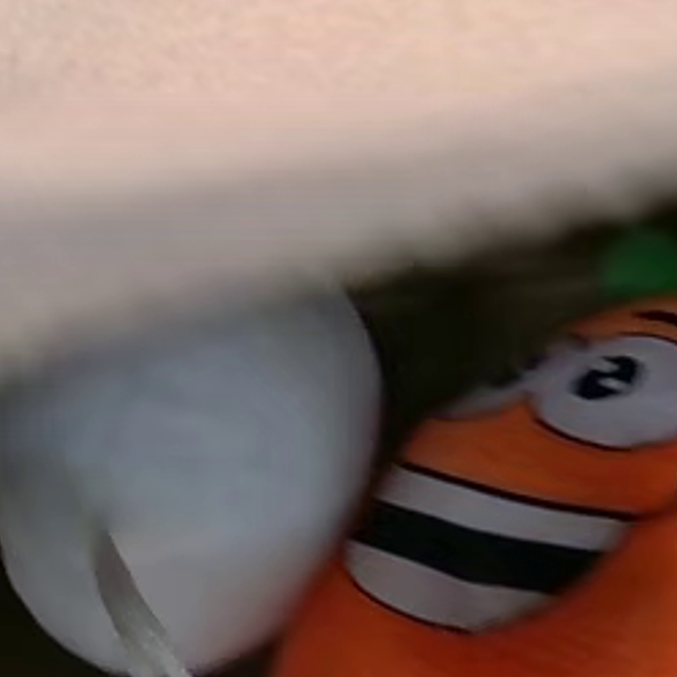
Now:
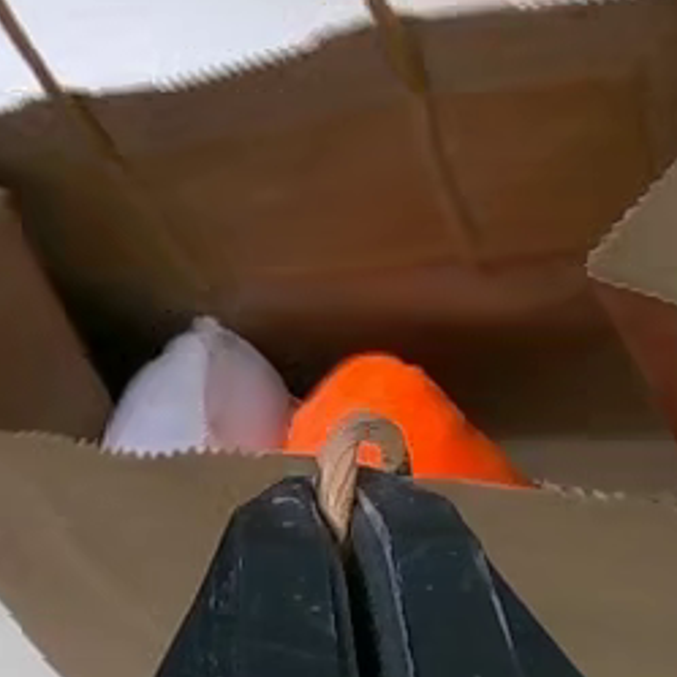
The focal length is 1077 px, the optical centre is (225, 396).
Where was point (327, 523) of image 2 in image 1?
on the gripper
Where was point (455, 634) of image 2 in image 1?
on the gripper
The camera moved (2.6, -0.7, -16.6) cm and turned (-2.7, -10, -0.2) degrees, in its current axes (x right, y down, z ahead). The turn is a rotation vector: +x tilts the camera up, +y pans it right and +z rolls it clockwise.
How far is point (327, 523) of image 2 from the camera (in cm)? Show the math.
Match in image 1: it moves with the camera, so can't triangulate
Estimated depth ≈ 8.6 cm
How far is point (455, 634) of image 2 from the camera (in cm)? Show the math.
Match in image 1: it moves with the camera, so can't triangulate
Estimated depth ≈ 7.0 cm
